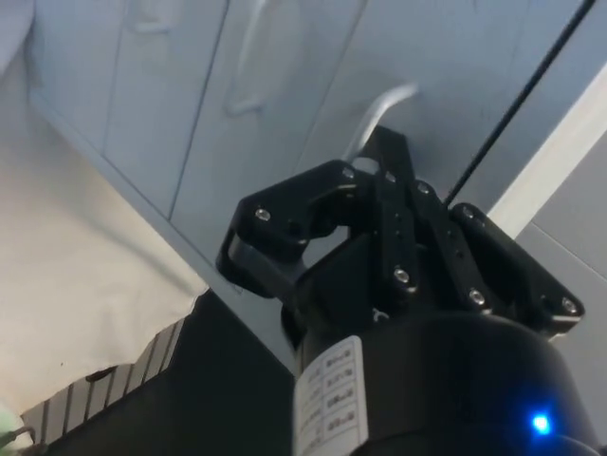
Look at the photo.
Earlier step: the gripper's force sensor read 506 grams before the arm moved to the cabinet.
Operator: What depth would a depth sensor at the camera report for the handle at (379, 113)? A rough figure will do.
Robot: 0.23 m.
Operator: Where along the depth axis is the spot at (114, 392), counting from the camera? A rough figure will do.
Robot: 1.02 m.
Operator: Can you tell how far the spot at (128, 191) is from the camera? A rough figure will do.
Robot: 0.42 m.
Operator: Report the depth value at the spot at (105, 242). A rough figure will do.
Robot: 0.68 m.
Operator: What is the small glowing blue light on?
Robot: The black gripper's body
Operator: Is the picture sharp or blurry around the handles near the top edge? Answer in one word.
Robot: Blurry
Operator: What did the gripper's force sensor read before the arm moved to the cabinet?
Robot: The force sensor read 506 grams.
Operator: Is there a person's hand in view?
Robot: No, only a robot gripper.
